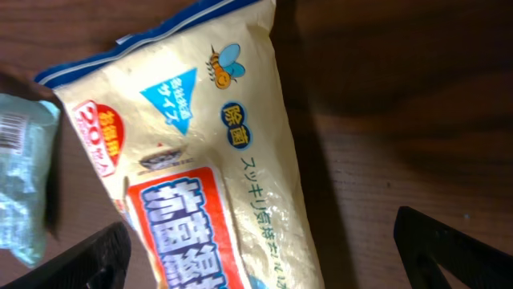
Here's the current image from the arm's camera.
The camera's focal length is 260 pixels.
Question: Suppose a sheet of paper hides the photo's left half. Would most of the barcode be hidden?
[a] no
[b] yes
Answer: b

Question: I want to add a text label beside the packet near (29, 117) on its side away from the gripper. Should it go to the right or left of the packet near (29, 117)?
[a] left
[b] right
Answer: a

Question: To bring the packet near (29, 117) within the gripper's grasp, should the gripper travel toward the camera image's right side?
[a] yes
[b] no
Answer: b

